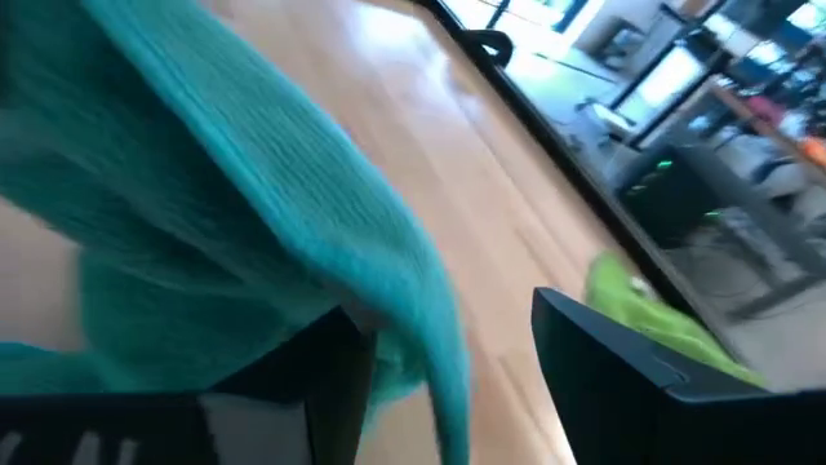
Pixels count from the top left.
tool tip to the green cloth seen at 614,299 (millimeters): 277
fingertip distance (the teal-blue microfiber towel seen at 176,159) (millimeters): 72
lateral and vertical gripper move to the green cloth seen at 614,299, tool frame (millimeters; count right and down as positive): (148, 113)
